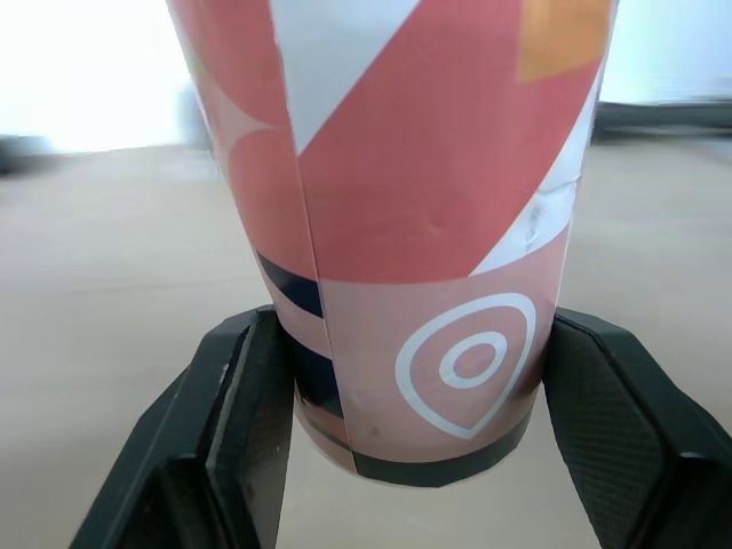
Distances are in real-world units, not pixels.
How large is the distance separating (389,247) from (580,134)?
0.032 meters

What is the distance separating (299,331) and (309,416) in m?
0.024

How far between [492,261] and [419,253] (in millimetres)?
11

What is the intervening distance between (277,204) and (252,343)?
0.081 ft

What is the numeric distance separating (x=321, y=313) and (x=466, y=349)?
0.024m

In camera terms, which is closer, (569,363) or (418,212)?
(418,212)

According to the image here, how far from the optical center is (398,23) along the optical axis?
0.165 ft

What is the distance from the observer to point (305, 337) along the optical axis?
0.074 meters

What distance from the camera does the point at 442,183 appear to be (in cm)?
5.8

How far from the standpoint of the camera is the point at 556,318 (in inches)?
3.36

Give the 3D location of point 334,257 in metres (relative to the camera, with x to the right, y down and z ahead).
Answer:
(-0.005, -0.003, 0.064)

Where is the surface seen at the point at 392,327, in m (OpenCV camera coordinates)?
(0.004, 0.008, 0.068)

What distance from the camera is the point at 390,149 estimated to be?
0.056 m

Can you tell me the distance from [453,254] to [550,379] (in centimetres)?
4.1

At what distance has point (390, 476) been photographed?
86 mm

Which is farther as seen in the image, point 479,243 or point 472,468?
point 472,468

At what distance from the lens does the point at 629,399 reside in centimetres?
6.3

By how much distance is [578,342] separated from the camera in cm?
7.7

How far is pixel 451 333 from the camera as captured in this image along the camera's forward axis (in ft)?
0.228

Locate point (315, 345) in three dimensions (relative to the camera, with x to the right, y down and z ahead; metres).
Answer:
(-0.009, 0.011, 0.074)
